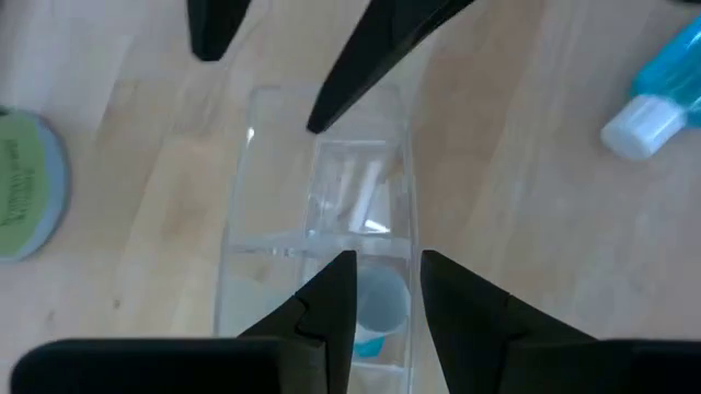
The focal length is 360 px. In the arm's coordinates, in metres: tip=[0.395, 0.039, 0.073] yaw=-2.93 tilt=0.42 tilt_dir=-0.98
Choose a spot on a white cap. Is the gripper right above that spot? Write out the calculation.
White cap: at (651, 119)
Where the gripper would land: (397, 243)
Error right in the picture ≈ 0.109 m
Error up in the picture ≈ 0.055 m
Picture right, in the arm's axes = (cos(yaw), sin(yaw)) = (cos(-2.93), sin(-2.93)) = (-0.978, -0.210)
Picture up, in the arm's axes = (-sin(yaw), cos(yaw)) = (0.210, -0.978)
Move = error right × picture right + error up × picture up = 0.109 × (-0.978, -0.210) + 0.055 × (0.210, -0.978) = (-0.095, -0.077) m
New position = tip + move = (0.395, 0.039) + (-0.095, -0.077) = (0.300, -0.038) m
Distance to move = √((-0.095)² + (-0.077)²) = 0.122 m
Lined up (within 0.02 m)? 0.122 ≥ 0.02, so no
